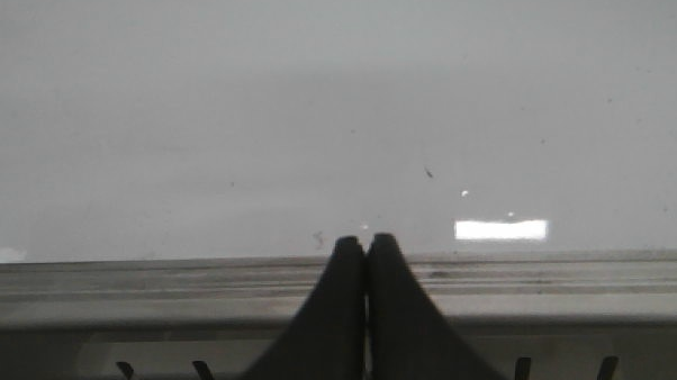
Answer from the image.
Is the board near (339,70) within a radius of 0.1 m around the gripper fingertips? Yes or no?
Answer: Yes.
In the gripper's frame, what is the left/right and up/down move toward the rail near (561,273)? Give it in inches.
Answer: The sideways and vertical offset from the gripper's axis to the rail near (561,273) is 2.4 in right and 1.2 in down.
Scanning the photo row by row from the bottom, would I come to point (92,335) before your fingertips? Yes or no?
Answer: Yes.
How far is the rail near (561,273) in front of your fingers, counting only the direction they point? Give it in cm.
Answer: Something like 4.3 cm.
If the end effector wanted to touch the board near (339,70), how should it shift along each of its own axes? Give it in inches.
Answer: The gripper should go 0.3 in left, 0.9 in up and 3.3 in forward.
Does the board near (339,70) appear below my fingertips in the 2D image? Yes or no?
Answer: No.
